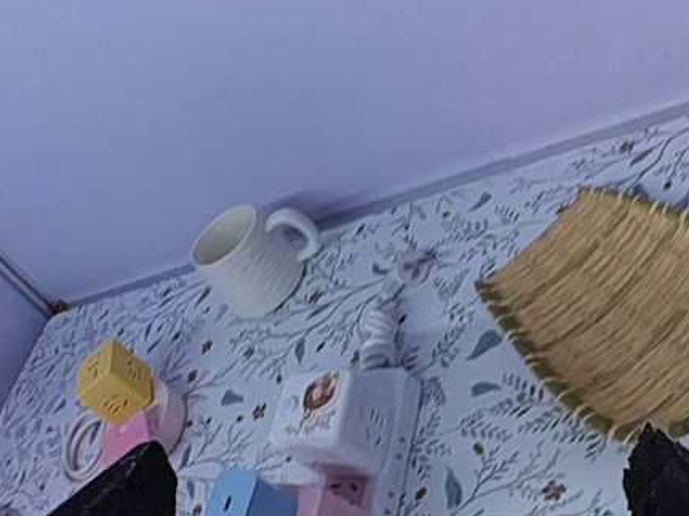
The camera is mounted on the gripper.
The white adapter at 334,409 is at a depth of 31cm.
The left/right displacement of the white adapter at 334,409 relative to the tool tip is 4cm to the left.
